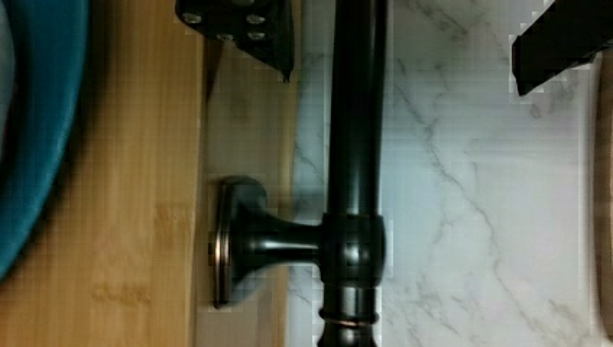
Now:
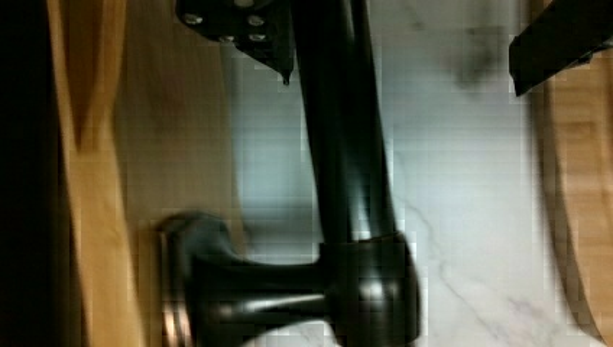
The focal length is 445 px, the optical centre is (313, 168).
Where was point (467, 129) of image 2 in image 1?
[539, 152]
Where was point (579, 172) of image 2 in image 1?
out of view
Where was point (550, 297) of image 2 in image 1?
[586, 305]
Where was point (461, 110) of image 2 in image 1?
[536, 136]
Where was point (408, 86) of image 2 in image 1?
[493, 108]
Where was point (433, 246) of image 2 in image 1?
[491, 245]
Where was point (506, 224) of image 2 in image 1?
[559, 238]
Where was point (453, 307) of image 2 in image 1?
[500, 298]
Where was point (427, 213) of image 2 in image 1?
[491, 216]
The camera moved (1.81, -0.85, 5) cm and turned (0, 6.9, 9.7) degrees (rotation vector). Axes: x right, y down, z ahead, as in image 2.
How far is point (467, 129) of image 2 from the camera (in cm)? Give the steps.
Match in image 1: (539, 152)
Lens distortion: small
With the camera's turn undone = (539, 152) rotated by (0, -6.9, -9.7) degrees = (470, 121)
Shift in y = 121 - 129 = -8 px, too small to triangulate
Estimated depth ≈ 20.5 cm
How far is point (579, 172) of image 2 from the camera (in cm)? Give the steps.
Match in image 1: out of view, so can't triangulate
Estimated depth ≈ 18.3 cm
